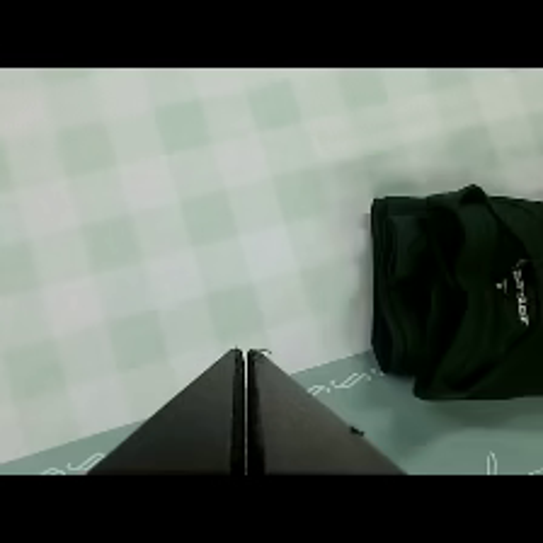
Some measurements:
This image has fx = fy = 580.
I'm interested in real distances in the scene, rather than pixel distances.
> How far apart, point to point, are pixel 231,209 and pixel 144,316?
roughly 108 millimetres
> What's the range from the camera to pixel 144,316?
roughly 445 millimetres
> Give an estimate of the distance between pixel 277,246 and pixel 362,270.
roughly 72 millimetres
> Please tell me the depth of pixel 107,175 as seen from the camera.
roughly 454 millimetres
> Give me the range from the camera to pixel 362,270.
roughly 472 millimetres
> If you measured straight from pixel 107,175 to pixel 156,83 with a ruler, what would you get?
roughly 85 millimetres
> Tell me if pixel 158,403 is nearer to the camera than 200 millimetres.
no
> So how far away from us is pixel 277,246 in this picture?
roughly 465 millimetres
